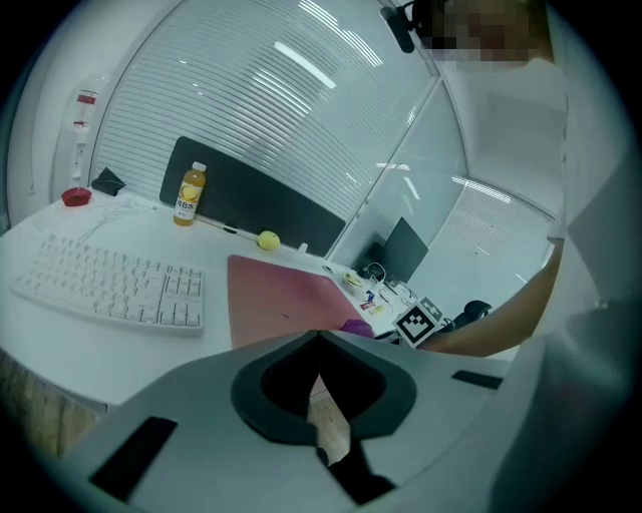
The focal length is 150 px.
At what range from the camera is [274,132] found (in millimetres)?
461

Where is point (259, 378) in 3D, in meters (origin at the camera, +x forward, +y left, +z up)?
(0.050, 0.024, -0.049)

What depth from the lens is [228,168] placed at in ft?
1.407

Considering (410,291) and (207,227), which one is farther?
(410,291)

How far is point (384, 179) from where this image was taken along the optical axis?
2.578 ft

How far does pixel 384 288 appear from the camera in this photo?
110.8 centimetres

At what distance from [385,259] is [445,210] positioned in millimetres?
1202

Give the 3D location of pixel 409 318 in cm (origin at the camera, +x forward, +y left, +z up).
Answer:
(24.2, -16.8, -11.1)

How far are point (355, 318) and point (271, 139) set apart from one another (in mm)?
722

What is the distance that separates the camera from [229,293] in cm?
29.6

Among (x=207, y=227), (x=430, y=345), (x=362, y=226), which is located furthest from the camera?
(x=362, y=226)

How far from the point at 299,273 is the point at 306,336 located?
47.9 centimetres

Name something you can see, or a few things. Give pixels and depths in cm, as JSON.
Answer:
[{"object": "bottle", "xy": [187, 192], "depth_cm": 33.4}]

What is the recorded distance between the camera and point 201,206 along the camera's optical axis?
45.3 centimetres

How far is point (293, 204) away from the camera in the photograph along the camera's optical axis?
0.608 meters

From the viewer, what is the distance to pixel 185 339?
0.543 feet

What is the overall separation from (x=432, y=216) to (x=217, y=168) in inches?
67.41

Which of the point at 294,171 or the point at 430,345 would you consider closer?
the point at 430,345
